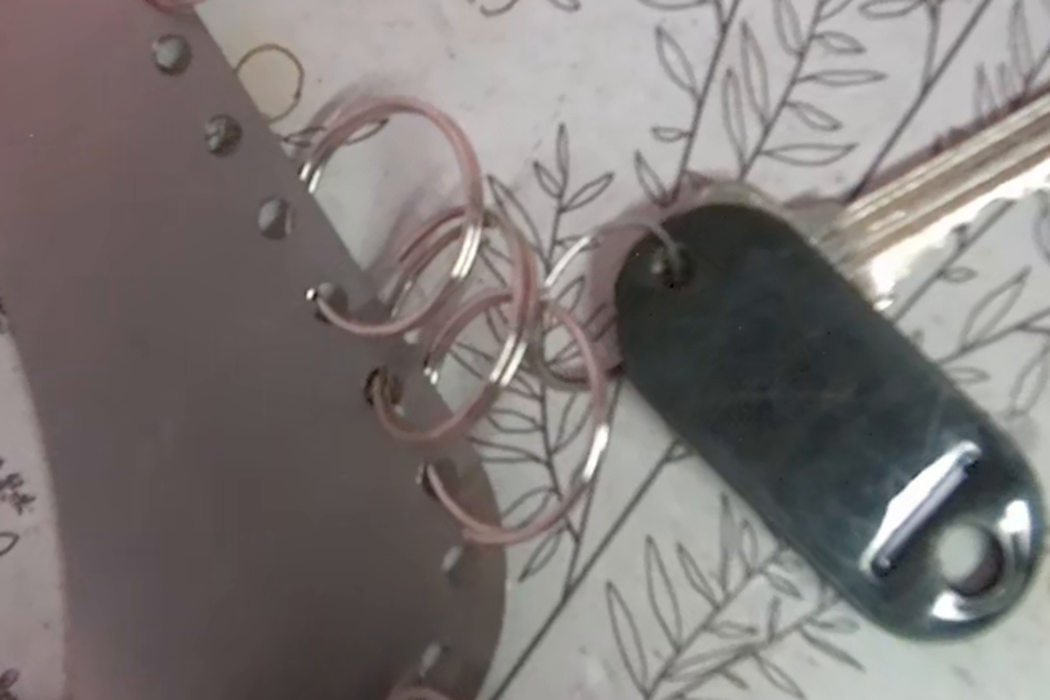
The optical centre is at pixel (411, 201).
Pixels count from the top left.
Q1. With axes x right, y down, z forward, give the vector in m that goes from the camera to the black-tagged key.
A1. 0.040, 0.010, 0.105

